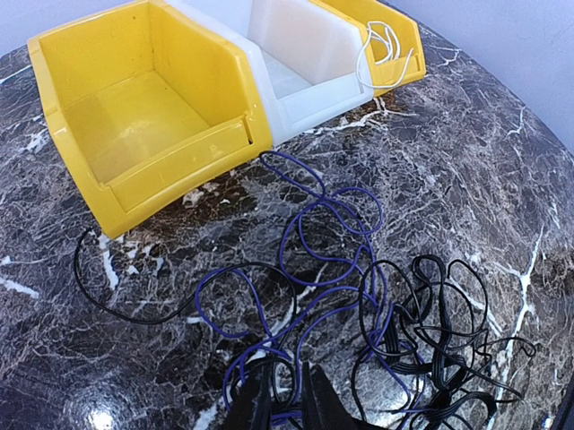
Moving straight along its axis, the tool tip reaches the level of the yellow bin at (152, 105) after 19 cm.
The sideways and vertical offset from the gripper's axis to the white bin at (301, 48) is 2 cm right and 13 cm up.
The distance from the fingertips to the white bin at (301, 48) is 28 cm.
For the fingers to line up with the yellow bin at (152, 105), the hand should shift 11 cm left.
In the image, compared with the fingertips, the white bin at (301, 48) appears higher.
